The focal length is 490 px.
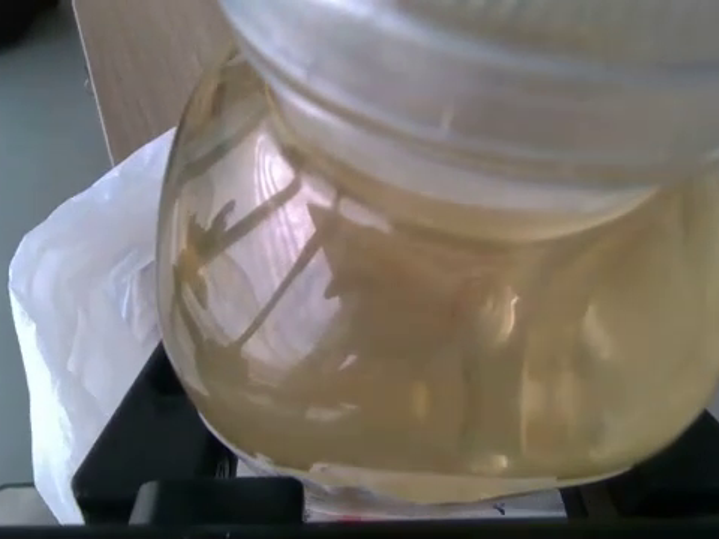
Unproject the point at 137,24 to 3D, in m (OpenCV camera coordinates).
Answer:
(-0.167, -0.184, 0.351)

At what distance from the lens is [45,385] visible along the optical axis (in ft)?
0.656

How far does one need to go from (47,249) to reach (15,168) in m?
1.184

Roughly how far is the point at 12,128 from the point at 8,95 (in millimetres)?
151

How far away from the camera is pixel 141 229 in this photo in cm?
21.5

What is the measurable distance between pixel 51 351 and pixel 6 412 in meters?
0.802

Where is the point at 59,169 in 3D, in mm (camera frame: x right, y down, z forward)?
(-737, -245, 1139)

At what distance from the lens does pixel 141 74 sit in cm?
31.7

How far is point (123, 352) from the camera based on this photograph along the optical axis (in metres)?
0.209

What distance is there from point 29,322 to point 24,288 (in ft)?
0.050

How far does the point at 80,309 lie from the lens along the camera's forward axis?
0.208m

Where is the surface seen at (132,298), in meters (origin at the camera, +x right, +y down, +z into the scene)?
(-0.102, 0.013, 0.212)

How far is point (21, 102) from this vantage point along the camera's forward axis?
126.9cm

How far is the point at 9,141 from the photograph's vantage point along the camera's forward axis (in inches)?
46.42

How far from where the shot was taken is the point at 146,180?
0.213m

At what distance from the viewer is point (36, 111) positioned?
1.252 metres
